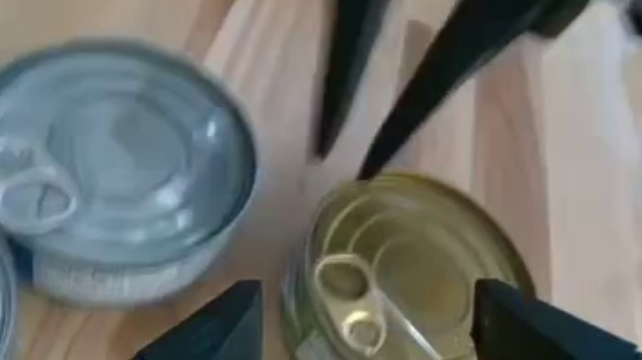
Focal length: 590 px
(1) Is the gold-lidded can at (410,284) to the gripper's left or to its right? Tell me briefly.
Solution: Right.
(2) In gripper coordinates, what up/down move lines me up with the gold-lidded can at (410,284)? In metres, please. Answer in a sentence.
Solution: It's 0.036 m down in the gripper's frame.
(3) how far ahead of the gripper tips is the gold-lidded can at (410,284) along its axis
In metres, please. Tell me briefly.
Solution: 0.074 m along the approach axis.
